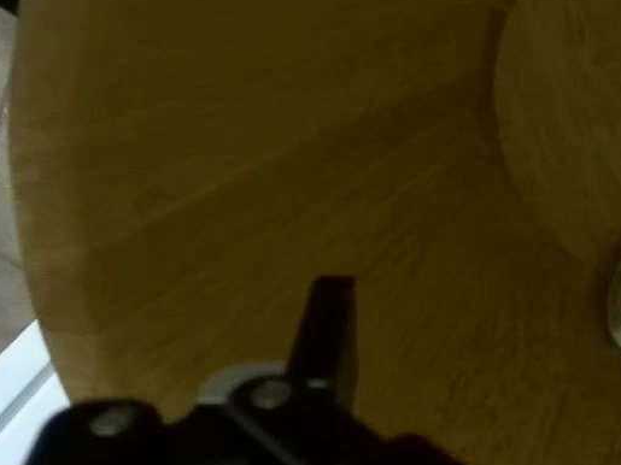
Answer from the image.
Operator: Depth of the surface at (x=156, y=199) from the viewer?
(1) 0.196 m
(2) 0.765 m
(3) 0.387 m
Robot: (1)
Operator: What's the as-the-crow-flies distance from the surface at (x=144, y=233) to the wooden bowl at (x=214, y=117)?
(1) 0.010 m
(2) 0.029 m
(3) 0.017 m
(4) 0.049 m
Robot: (2)
Operator: Is the surface at (x=95, y=89) more than 0.076 m from where the picture was taken?
(1) Yes
(2) No
Robot: (1)
Operator: distance from camera to the wooden bowl at (x=214, y=117)?
(1) 0.021 m
(2) 0.045 m
(3) 0.094 m
(4) 0.197 m
Robot: (4)
